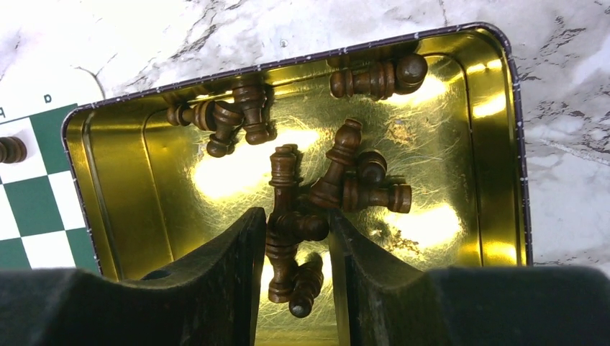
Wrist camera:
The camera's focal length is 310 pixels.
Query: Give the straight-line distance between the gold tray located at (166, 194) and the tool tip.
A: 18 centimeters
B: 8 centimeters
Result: B: 8 centimeters
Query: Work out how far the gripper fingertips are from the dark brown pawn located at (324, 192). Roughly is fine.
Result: 2 centimeters.
